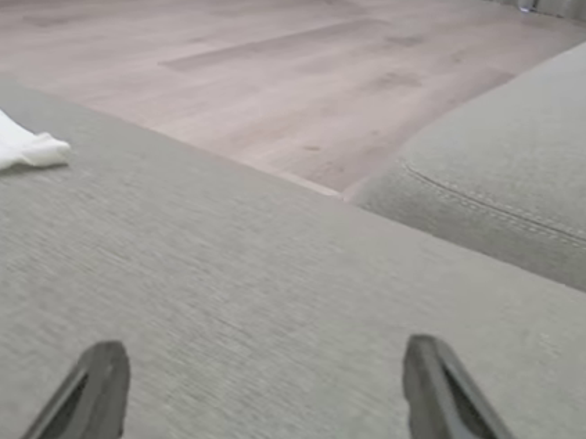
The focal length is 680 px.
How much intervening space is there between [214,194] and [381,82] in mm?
1718

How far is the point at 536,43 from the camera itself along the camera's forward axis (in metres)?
2.73

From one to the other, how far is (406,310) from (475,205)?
249 mm

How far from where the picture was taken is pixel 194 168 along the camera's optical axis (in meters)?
0.31

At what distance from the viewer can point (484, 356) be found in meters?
0.21

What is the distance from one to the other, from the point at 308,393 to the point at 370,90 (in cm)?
173.8

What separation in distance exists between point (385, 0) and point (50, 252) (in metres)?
3.03

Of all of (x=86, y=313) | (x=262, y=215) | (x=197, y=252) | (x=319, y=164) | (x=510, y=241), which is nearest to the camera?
(x=86, y=313)

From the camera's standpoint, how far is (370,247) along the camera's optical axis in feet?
0.88

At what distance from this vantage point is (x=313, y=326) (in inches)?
8.03

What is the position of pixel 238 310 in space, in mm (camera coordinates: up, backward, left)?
(-28, -205, 16)

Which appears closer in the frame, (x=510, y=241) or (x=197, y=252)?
(x=197, y=252)

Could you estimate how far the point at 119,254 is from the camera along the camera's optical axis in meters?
0.23

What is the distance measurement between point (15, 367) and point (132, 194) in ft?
0.39

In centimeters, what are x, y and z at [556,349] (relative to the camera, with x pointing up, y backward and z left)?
(-4.2, -22.1, -8.5)

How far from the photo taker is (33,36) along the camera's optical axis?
6.197 ft

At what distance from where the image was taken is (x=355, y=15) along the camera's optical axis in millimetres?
2710

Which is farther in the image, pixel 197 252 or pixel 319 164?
pixel 319 164

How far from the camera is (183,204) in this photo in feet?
0.90

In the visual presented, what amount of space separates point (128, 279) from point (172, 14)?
7.327 feet

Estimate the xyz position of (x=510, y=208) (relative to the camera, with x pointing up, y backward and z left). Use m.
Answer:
(0.006, -0.448, -0.138)

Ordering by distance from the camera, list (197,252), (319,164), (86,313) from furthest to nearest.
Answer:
(319,164) > (197,252) > (86,313)
